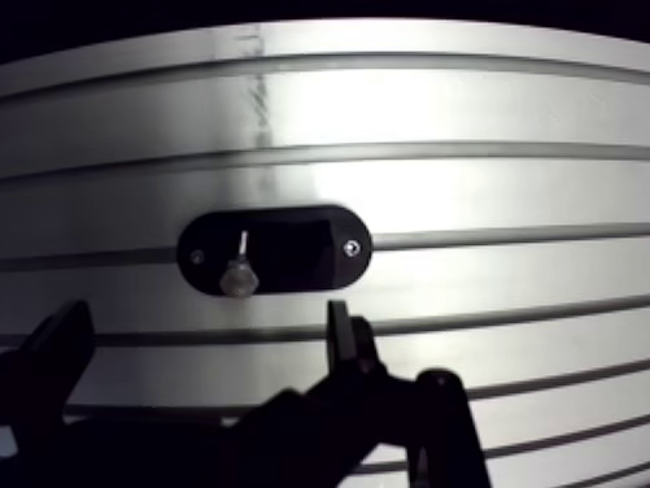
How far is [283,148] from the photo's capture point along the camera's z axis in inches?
10.30

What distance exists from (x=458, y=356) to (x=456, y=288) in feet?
0.14

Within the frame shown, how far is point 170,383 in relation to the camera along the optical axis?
282mm

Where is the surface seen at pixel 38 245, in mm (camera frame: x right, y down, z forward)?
(-170, 0, 261)

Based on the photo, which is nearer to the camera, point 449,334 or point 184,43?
point 184,43

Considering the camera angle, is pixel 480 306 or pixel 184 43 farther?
pixel 480 306

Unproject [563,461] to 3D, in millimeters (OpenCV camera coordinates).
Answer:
(179, 158, 312)

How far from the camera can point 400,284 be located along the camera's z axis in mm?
278

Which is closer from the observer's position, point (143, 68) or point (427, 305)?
point (143, 68)

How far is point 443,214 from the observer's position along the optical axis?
0.27 m

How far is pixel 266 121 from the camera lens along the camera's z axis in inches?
10.13

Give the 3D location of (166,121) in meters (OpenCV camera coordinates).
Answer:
(-0.085, -0.067, 0.254)

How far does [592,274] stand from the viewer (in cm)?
28.4

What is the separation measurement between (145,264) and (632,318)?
31.7 centimetres

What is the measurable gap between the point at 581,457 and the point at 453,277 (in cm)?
18.8

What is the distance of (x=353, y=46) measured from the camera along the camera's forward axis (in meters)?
0.25

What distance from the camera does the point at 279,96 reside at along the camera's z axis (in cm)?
25.5

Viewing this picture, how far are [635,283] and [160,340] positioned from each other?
1.015 ft

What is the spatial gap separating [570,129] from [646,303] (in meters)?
0.14

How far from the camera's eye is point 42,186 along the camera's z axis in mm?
257

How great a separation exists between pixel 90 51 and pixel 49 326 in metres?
0.17
